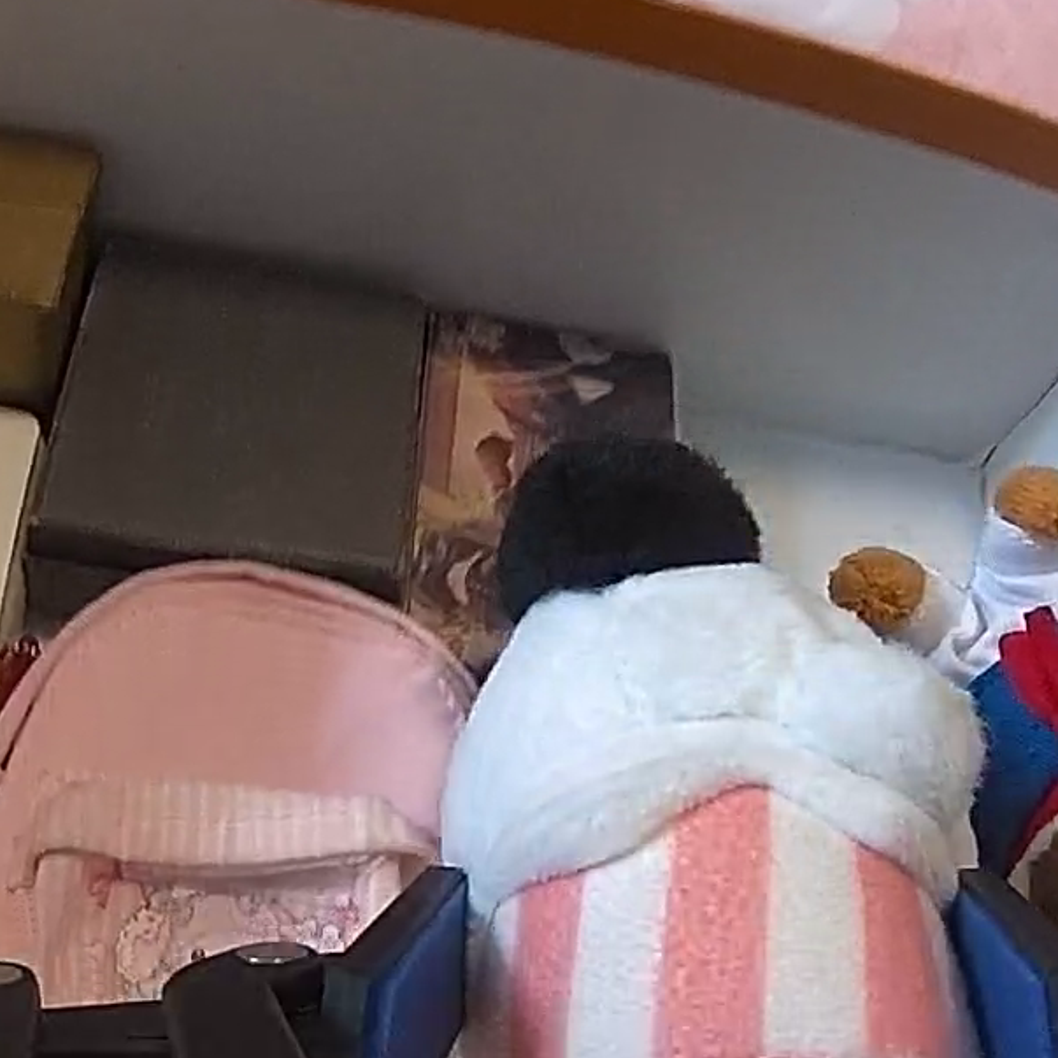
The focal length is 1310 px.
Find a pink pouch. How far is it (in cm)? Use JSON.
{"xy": [214, 762], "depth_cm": 17.9}
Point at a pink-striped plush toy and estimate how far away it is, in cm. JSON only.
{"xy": [702, 793], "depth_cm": 13.3}
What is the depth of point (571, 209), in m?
0.26
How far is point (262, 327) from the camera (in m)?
0.25
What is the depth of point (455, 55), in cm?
22.2
